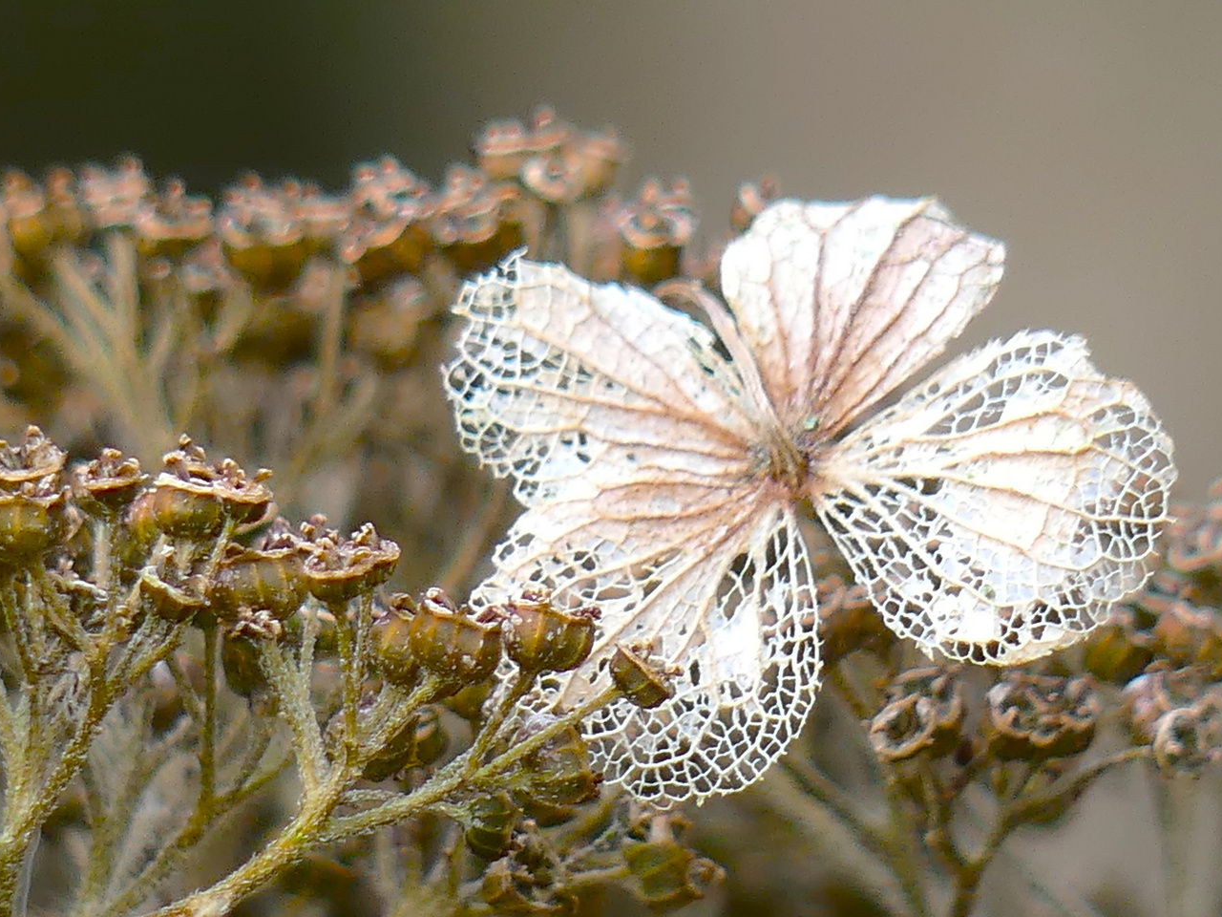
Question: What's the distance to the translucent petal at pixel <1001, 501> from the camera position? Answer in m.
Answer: 0.073 metres

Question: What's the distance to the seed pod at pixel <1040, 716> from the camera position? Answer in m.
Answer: 0.076 metres

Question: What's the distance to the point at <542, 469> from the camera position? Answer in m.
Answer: 0.078 metres

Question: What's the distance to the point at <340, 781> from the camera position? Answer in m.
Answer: 0.067 metres

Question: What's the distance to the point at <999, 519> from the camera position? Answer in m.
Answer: 0.073 metres

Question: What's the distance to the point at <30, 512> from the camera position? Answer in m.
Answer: 0.065 metres

